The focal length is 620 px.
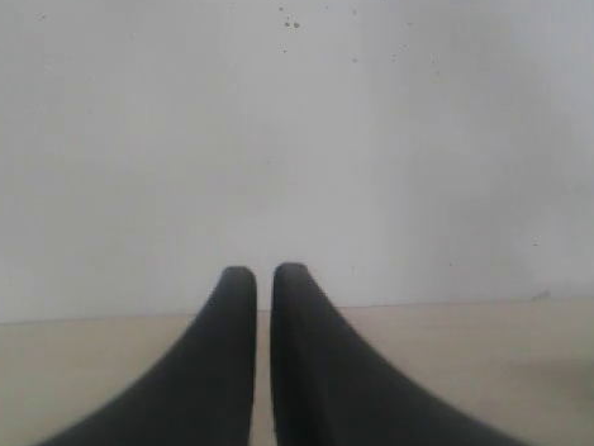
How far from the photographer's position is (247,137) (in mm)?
698

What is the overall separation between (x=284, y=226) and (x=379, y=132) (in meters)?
0.154

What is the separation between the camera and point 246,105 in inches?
27.13

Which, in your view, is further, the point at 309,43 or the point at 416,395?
the point at 309,43

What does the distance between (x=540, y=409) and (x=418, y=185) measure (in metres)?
0.270

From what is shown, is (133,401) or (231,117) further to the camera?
(231,117)

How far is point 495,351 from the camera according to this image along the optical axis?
65.6 centimetres

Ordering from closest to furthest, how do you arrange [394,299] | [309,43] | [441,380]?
[441,380] → [309,43] → [394,299]

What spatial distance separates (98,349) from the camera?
0.667 metres

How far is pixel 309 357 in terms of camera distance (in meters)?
0.083

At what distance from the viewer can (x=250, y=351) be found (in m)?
0.084

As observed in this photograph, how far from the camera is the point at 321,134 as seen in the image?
705mm

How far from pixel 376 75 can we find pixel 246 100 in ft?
0.490

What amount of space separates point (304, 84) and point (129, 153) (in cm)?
21.2

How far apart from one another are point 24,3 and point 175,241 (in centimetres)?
30.7

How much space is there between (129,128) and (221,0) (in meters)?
0.174

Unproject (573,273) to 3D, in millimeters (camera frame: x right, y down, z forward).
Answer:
(328, 58, 775)

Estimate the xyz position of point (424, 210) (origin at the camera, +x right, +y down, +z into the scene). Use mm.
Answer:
(149, -15, 739)

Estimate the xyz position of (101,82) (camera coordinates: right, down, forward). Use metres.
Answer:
(-0.215, -0.154, 0.667)

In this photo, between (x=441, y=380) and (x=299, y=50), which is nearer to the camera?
(x=441, y=380)

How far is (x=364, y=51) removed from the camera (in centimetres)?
68.6

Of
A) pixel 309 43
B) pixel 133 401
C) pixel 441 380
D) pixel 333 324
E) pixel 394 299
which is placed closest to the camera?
pixel 133 401

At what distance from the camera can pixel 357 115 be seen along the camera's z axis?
0.704m
